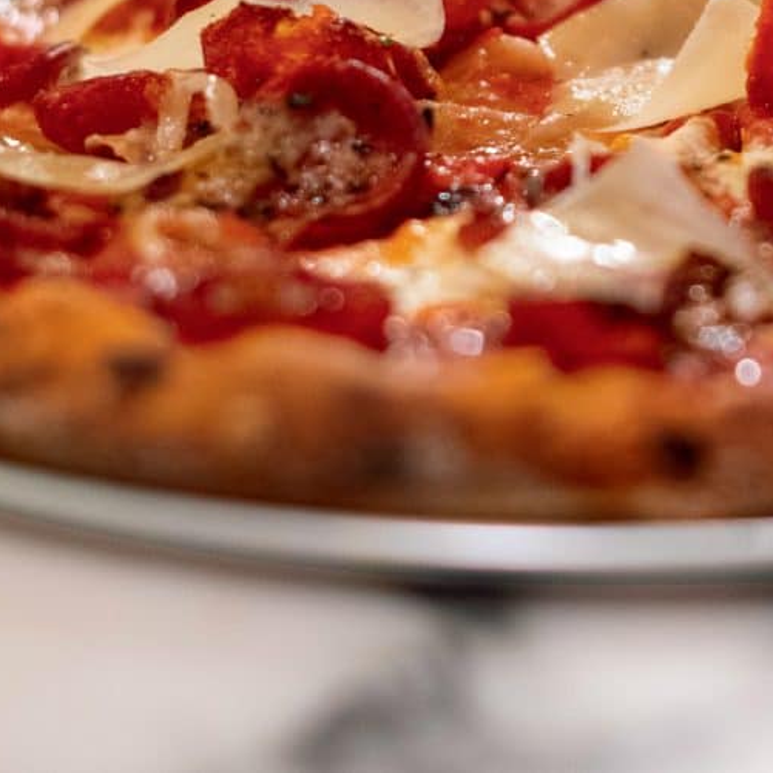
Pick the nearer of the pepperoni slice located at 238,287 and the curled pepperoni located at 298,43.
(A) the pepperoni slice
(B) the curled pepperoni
(A)
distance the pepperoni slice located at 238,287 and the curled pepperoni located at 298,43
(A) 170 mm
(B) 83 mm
(B)
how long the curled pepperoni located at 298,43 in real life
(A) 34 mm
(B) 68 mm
(A)
